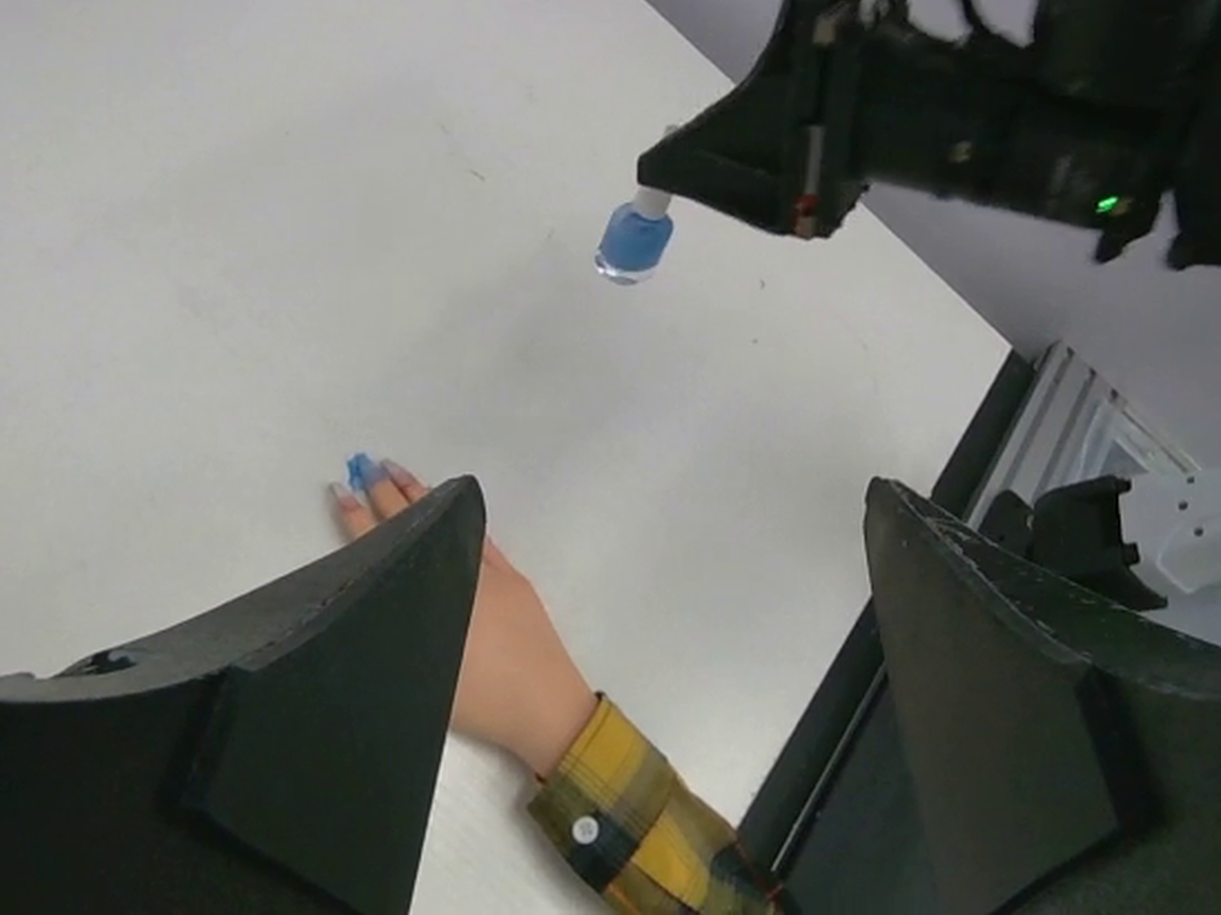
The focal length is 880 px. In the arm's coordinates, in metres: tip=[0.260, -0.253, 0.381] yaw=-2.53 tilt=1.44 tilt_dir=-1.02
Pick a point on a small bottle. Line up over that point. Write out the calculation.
Small bottle: pixel (640, 225)
Spot straight below the gripper: (371, 766)
Error right in the picture ≈ 0.061 m
Error up in the picture ≈ 0.227 m
Picture right, in the arm's axes = (cos(yaw), sin(yaw)) = (cos(-2.53), sin(-2.53)) = (-0.819, -0.574)
Picture up, in the arm's axes = (-sin(yaw), cos(yaw)) = (0.574, -0.819)
Move = error right × picture right + error up × picture up = 0.061 × (-0.819, -0.574) + 0.227 × (0.574, -0.819) = (0.080, -0.221) m
New position = tip + move = (0.260, -0.253) + (0.080, -0.221) = (0.340, -0.474) m
Length of the move = √(0.080² + (-0.221)²) = 0.235 m
Lined up already (within 0.02 m)? 0.235 ≥ 0.02, so no
